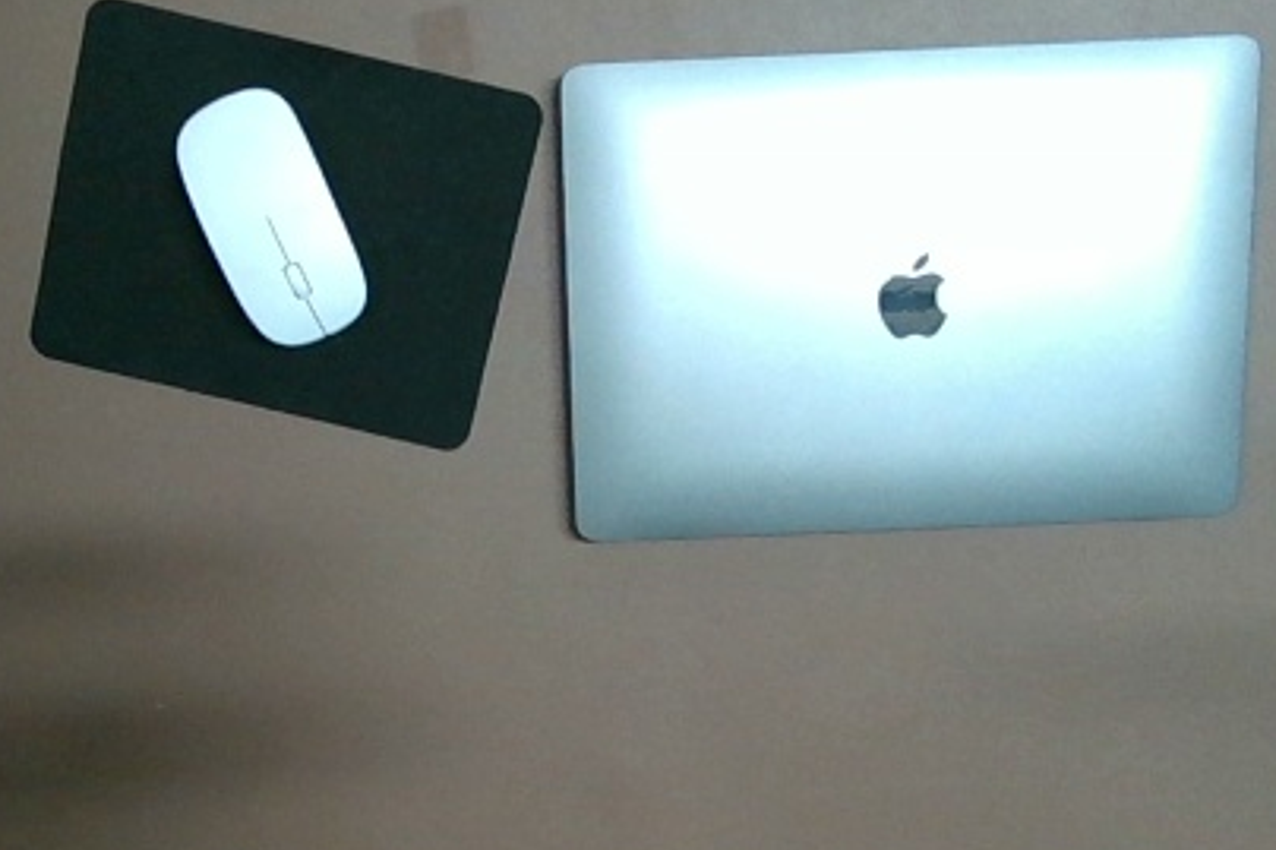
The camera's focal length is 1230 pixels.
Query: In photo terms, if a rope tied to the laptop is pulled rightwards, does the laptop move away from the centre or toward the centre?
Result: Away from the centre
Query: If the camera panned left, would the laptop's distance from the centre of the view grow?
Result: Yes
